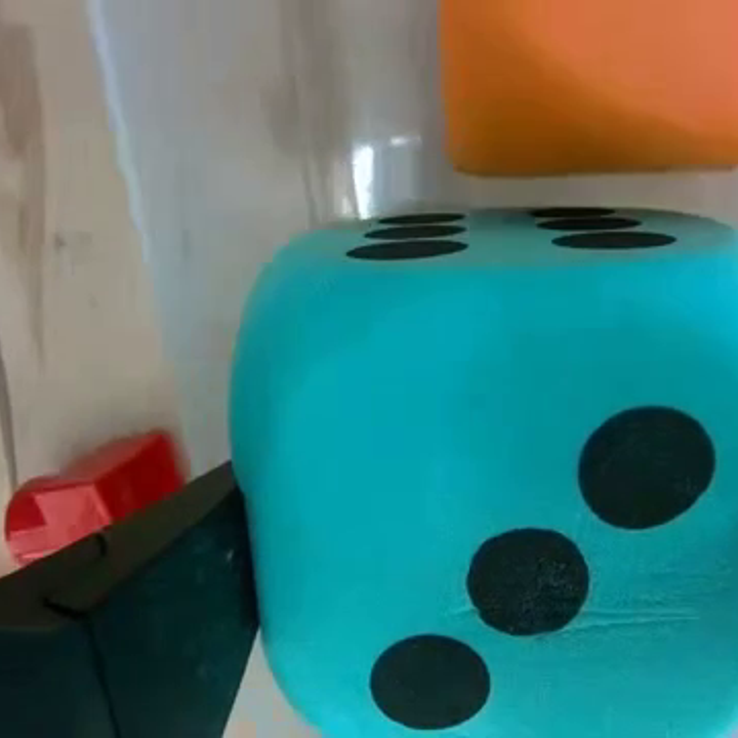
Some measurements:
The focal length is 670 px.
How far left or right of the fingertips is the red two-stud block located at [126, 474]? 3.9 in to the left
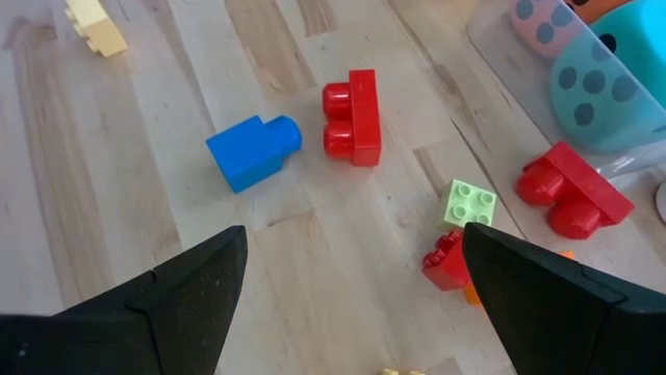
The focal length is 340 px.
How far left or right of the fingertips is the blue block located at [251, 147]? 2.5 in to the left
